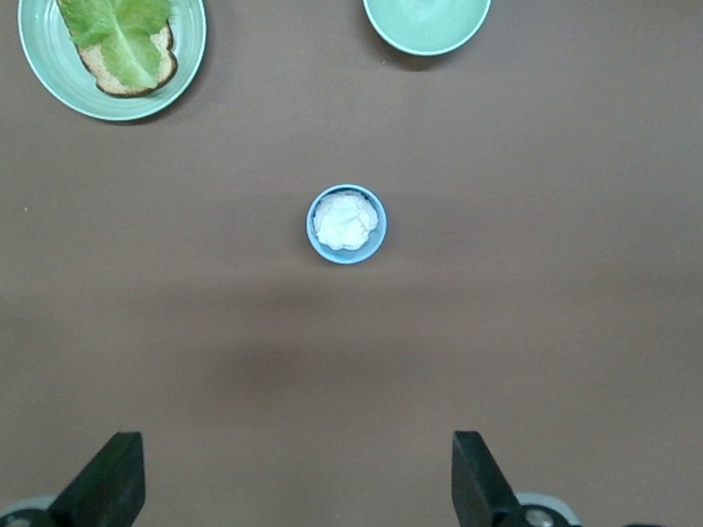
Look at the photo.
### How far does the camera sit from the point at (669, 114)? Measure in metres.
0.619m

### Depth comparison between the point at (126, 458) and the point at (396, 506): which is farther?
the point at (396, 506)

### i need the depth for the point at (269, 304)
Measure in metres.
0.631m

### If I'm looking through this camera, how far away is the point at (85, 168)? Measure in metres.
0.588m

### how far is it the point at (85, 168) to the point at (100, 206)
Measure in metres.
0.046m

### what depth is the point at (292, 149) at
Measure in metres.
0.600m

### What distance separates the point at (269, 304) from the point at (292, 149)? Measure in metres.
0.187m

